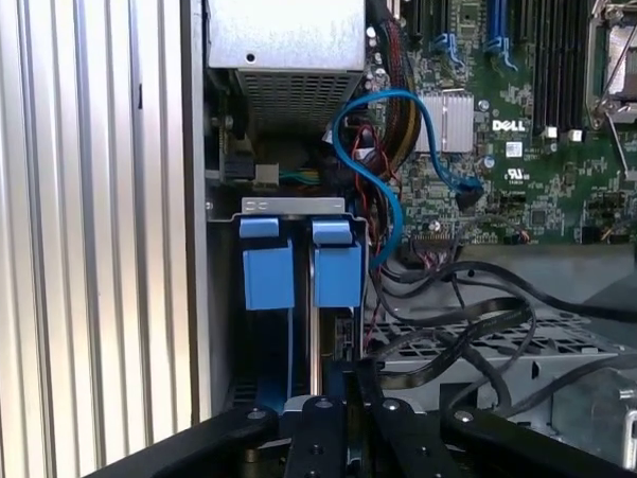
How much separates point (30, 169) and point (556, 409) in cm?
39.4

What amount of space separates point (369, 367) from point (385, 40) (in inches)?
7.50

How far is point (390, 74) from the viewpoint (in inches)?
9.74

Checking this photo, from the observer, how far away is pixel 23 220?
0.307 meters

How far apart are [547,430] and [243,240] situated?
0.728 ft

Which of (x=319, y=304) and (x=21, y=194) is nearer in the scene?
(x=319, y=304)

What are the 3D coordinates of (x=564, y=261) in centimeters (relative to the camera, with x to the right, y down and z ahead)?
(20.5, 1.9, 35.1)

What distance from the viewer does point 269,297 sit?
0.180 meters

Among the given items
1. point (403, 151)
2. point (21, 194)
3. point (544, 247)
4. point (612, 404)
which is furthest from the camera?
point (544, 247)

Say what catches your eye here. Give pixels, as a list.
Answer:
- blue cable [396, 211]

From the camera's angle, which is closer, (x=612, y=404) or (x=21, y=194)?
(x=612, y=404)

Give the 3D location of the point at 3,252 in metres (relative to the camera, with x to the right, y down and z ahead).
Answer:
(-0.236, 0.010, 0.307)

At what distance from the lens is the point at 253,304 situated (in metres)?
0.179

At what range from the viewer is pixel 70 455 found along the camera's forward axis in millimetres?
321

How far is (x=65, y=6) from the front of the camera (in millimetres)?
305

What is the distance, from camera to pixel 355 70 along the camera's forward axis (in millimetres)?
169

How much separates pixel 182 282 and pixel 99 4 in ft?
0.705

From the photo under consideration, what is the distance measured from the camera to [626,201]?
33.9cm
